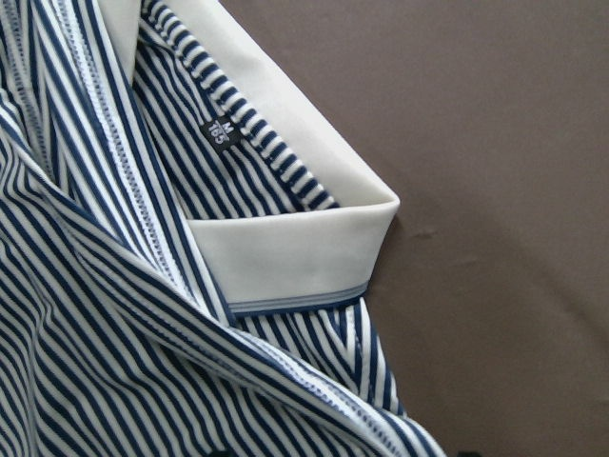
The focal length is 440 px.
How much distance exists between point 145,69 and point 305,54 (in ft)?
0.247

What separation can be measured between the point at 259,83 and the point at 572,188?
0.135m

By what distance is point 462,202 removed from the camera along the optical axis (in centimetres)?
18.1

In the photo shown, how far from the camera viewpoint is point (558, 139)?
0.176m

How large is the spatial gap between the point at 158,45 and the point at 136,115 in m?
0.035

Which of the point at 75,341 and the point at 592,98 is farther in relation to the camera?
the point at 75,341

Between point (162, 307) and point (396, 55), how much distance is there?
0.467 ft

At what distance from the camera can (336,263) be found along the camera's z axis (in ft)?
0.583

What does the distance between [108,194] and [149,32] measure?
0.079m

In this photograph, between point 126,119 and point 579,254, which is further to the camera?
point 126,119

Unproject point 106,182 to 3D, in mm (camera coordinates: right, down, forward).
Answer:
(-85, -19, 187)

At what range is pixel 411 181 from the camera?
185 millimetres

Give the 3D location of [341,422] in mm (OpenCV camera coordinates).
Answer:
(13, 72, 163)

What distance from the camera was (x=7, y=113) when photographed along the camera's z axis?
8.14 inches

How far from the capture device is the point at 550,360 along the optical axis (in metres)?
0.172

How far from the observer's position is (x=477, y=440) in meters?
0.175

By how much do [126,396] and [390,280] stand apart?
128 millimetres

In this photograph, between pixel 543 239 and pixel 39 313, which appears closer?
pixel 543 239

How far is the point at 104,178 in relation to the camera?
187 mm

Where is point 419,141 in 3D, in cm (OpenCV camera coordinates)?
(4.8, -3.6, 18.5)

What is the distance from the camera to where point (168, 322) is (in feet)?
0.565
